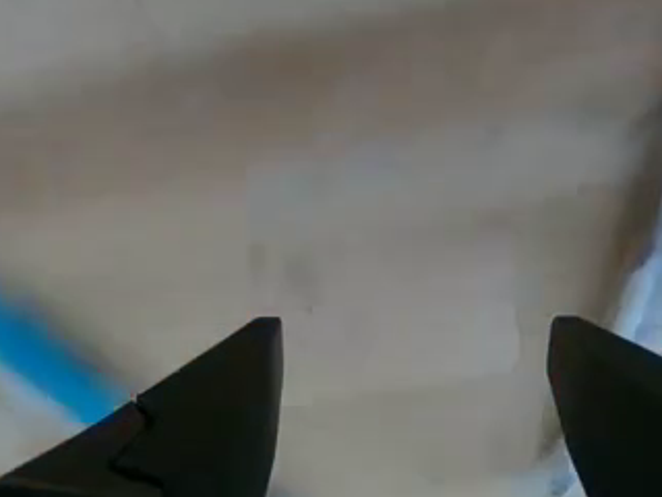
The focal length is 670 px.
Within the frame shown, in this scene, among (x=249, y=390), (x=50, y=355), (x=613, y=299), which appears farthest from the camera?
(x=50, y=355)

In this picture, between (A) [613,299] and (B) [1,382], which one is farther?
(B) [1,382]

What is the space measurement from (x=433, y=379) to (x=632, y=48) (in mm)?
97

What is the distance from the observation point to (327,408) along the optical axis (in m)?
0.188

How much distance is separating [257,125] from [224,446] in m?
0.076

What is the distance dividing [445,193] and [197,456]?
91 mm

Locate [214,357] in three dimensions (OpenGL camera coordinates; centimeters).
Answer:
(-1.5, -1.4, -9.0)

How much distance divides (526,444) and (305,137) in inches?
4.46

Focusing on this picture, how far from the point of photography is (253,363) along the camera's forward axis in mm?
88

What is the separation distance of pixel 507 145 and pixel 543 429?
3.60 inches

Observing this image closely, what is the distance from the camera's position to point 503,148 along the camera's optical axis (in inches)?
5.38

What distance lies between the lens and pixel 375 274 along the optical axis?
159 mm

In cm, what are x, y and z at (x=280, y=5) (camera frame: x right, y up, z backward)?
(-0.9, 4.5, -12.2)

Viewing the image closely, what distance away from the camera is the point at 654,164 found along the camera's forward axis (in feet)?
0.448

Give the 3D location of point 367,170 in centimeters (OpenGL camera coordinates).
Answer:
(0.8, 1.7, -14.2)

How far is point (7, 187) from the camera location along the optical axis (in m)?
0.149

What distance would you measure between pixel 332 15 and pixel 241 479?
0.082 metres

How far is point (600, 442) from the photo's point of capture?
3.49 inches

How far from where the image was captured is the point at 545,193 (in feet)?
0.468

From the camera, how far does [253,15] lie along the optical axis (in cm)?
12.3

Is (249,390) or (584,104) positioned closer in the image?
(249,390)

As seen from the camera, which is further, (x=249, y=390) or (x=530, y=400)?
(x=530, y=400)

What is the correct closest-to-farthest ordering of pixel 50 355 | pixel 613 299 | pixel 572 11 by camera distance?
pixel 572 11 → pixel 613 299 → pixel 50 355
